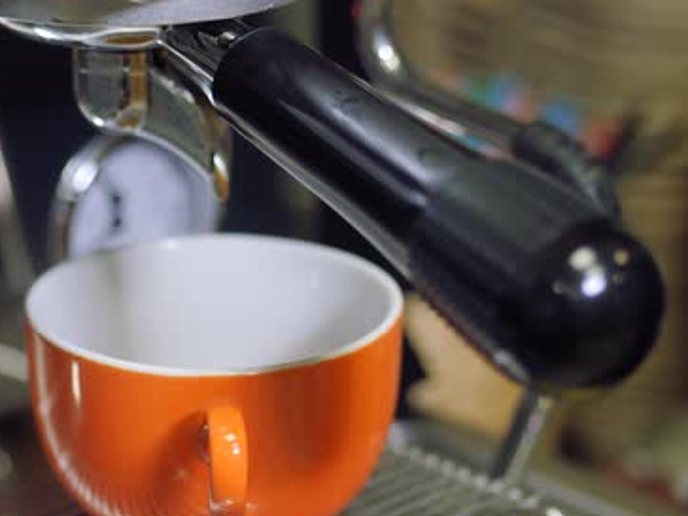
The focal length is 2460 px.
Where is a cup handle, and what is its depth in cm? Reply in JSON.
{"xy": [225, 473], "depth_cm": 60.1}
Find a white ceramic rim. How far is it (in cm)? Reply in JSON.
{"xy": [261, 369], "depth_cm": 61.1}
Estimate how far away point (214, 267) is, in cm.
69.2
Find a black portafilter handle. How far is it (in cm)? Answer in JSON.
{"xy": [447, 214], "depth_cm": 50.9}
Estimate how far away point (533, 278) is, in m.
0.50
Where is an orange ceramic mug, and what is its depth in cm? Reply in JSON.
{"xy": [216, 390], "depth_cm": 61.2}
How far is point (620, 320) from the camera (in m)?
0.50
